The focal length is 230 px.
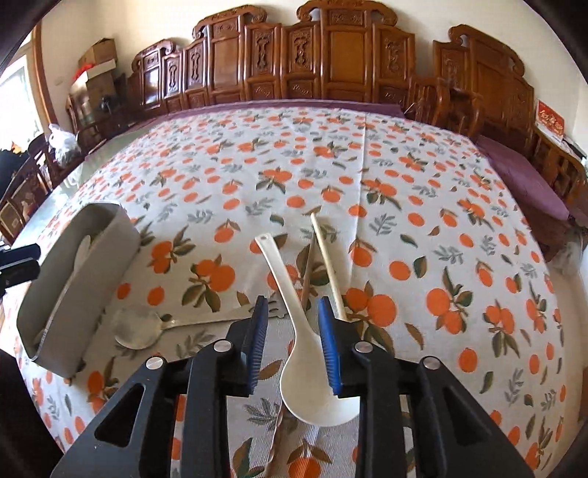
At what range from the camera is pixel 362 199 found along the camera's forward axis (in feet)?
0.83

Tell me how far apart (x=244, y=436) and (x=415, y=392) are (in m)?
0.12

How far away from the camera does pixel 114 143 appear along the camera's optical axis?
2.082 ft

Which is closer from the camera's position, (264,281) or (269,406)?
(269,406)

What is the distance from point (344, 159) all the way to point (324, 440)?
1.110 ft

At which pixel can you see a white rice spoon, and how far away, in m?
(312, 371), 0.127 m

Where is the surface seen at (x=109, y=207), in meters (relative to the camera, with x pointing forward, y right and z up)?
(0.211, -0.229, 0.050)

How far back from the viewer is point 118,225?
186 mm

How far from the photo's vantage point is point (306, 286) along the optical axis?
0.18m

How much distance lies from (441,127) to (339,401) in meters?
0.73

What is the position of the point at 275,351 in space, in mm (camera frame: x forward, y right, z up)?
(150, -12, -74)

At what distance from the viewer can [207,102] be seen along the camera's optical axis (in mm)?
1167

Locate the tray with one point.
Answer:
(96, 265)

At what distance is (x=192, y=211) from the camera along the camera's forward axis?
0.26 meters

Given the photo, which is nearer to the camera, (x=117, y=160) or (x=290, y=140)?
(x=290, y=140)

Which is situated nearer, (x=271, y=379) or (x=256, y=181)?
(x=271, y=379)

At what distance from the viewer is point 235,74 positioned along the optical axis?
1.02m

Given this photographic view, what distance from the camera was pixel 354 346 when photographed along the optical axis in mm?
77

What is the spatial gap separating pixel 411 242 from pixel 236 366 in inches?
7.87
